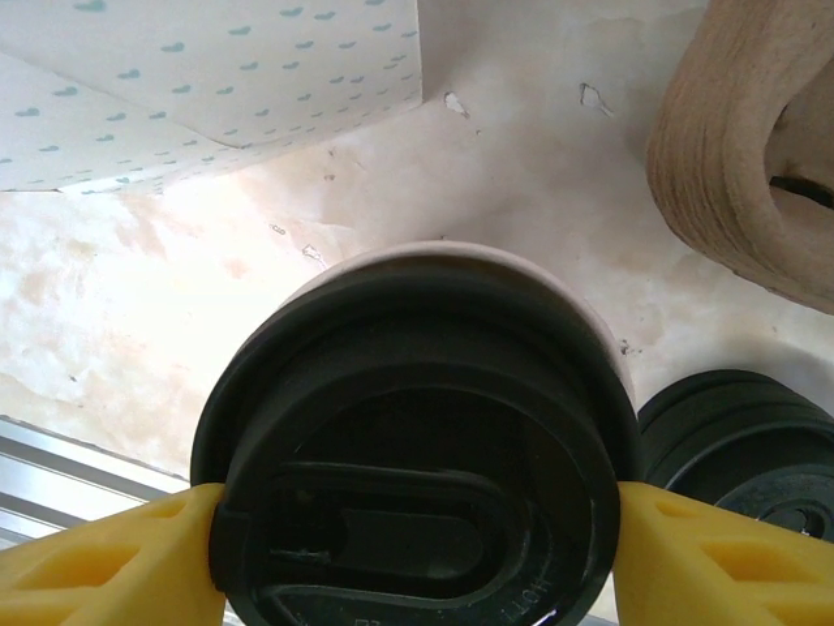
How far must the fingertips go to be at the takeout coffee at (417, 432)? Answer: About 1.9 cm
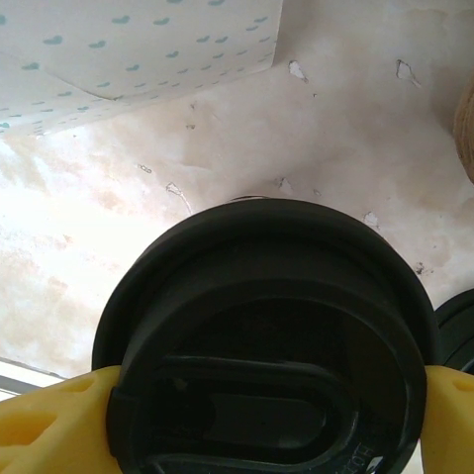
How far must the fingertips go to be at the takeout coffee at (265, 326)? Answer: About 2.0 cm
